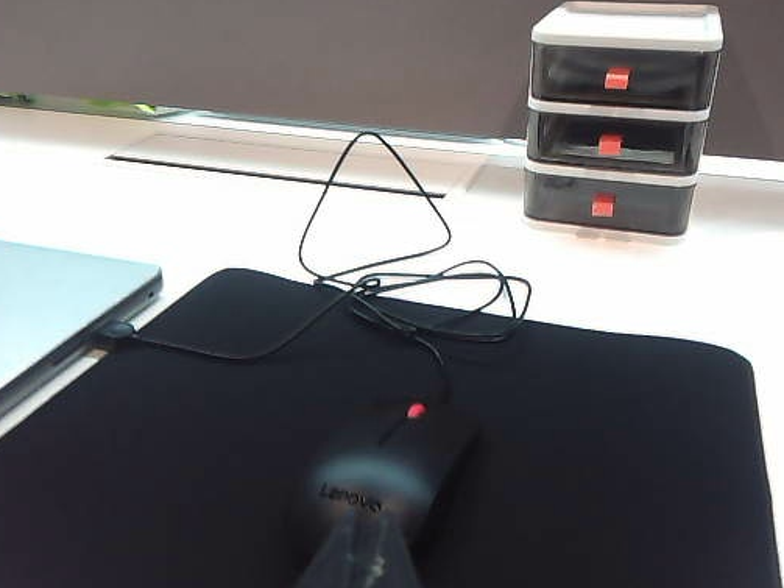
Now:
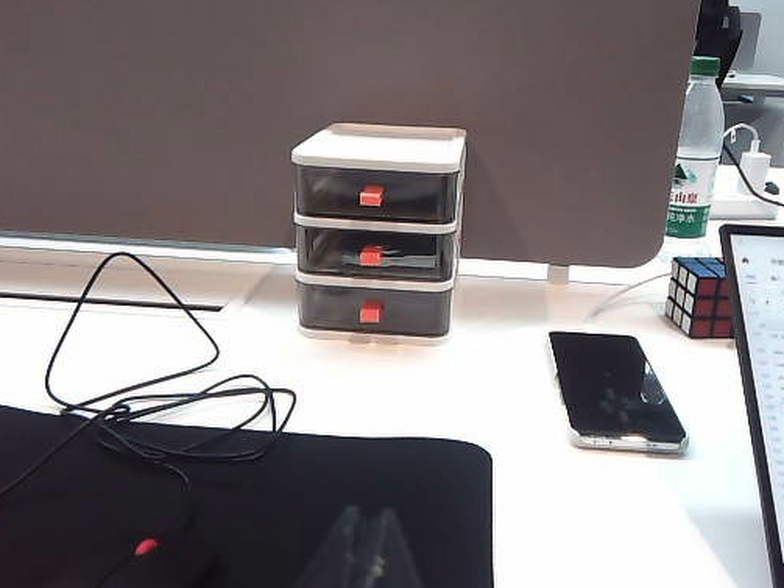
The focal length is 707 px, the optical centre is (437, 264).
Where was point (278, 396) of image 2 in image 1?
[512, 284]
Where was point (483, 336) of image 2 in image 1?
[724, 237]
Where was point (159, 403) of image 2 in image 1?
[400, 281]
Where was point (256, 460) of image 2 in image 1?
[501, 343]
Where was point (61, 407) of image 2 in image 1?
[313, 278]
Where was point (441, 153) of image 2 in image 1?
[699, 30]
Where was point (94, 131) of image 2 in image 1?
[324, 15]
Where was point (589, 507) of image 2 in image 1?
out of view
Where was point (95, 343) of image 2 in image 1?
[334, 222]
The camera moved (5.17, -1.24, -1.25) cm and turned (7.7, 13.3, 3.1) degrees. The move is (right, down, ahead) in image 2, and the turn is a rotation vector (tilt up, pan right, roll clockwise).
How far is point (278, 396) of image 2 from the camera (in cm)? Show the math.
Same point in image 1: (512, 284)
Lens distortion: small
Without the rotation = (512, 284) rotated by (-7.7, -13.3, -3.1) degrees = (350, 381)
Parallax in x = 350 - 278 = 72 px
Pixels from centre = 350 - 437 = -87 px
Depth = (focal length * move right - pixels from centre * move ahead) / parallax = (707 * 5.17 - (-87) * (-1.25)) / 72 = (3655.19 - 108.75) / 72 = 3546.44 / 72 = 49.3 cm
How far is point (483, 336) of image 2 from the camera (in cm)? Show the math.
Same point in image 1: (724, 237)
Lens distortion: small
Without the rotation = (724, 237) rotated by (-7.7, -13.3, -3.1) degrees = (547, 321)
Parallax in x = 547 - 483 = 64 px
Pixels from centre = 547 - 437 = 110 px
Depth = (focal length * move right - pixels from centre * move ahead) / parallax = (707 * 5.17 - 110 * (-1.25)) / 64 = (3655.19 - (-137.5)) / 64 = 3792.69 / 64 = 59.3 cm
